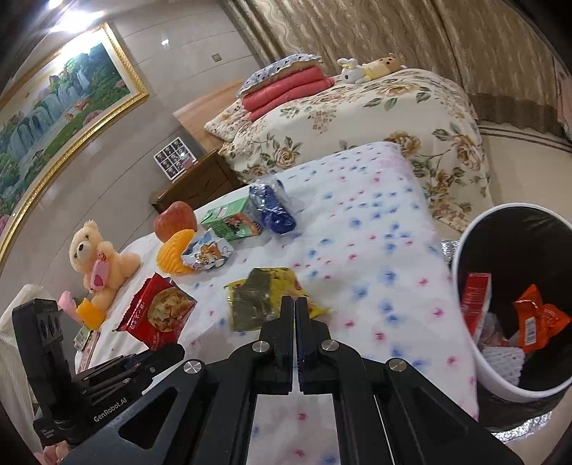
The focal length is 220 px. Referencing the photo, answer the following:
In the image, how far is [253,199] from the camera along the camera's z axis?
28.2cm

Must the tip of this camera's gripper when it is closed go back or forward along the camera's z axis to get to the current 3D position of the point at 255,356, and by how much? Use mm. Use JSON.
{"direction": "back", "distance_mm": 56}

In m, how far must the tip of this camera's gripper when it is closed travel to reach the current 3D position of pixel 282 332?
0.041

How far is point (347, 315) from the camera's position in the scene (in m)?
0.158

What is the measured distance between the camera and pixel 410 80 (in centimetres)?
60.9

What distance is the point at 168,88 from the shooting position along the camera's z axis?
1.241m

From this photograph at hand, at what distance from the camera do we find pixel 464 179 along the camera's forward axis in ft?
1.830

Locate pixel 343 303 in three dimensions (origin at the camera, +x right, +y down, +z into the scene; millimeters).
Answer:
(42, 45, 167)

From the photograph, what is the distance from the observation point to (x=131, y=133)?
1.150m

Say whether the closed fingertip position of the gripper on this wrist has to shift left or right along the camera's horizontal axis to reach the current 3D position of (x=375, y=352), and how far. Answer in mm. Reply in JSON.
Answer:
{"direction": "right", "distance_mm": 55}

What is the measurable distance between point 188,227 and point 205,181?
3.447 feet

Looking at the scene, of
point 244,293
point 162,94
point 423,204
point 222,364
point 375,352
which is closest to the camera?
point 222,364

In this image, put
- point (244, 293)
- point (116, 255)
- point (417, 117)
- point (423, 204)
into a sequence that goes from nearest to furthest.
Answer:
point (244, 293) < point (423, 204) < point (116, 255) < point (417, 117)

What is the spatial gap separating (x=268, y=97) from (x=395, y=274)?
1372 mm

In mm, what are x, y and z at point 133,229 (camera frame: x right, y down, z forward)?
(-1157, -120, 1322)

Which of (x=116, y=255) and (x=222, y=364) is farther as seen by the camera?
(x=116, y=255)

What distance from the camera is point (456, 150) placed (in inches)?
20.73

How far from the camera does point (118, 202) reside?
120.6 cm

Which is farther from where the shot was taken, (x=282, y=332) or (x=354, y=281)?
(x=354, y=281)

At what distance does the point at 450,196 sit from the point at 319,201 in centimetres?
67.2

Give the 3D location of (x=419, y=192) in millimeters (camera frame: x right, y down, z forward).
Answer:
(155, -64, 226)

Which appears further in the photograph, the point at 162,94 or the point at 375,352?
the point at 162,94

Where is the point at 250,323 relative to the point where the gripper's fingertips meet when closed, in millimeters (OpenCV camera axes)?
(-29, 17, 15)

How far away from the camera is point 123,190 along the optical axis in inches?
47.85

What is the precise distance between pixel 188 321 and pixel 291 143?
990 mm

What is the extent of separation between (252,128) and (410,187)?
1212 millimetres

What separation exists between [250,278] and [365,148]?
1.006 feet
